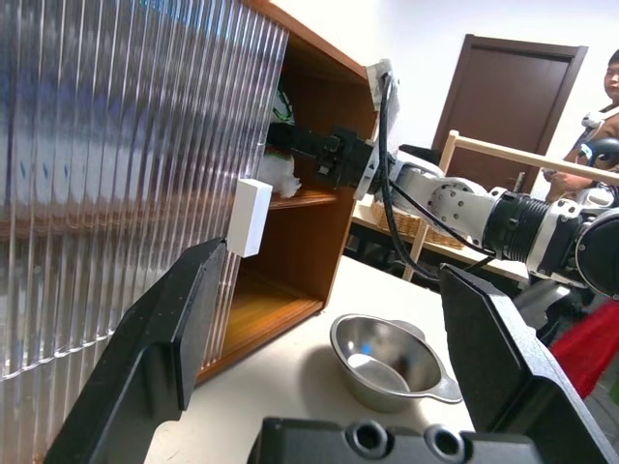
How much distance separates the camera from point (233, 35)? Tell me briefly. Point (233, 35) sits 243 millimeters from the camera.
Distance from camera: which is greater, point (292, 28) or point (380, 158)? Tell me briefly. When point (292, 28) and point (380, 158) are compared by camera distance, the farther is point (380, 158).
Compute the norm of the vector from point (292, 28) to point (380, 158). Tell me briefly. The distance of point (292, 28) from point (380, 158) is about 142 millimeters.
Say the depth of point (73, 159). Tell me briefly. From where the picture was taken, point (73, 159) is about 184 millimeters away.
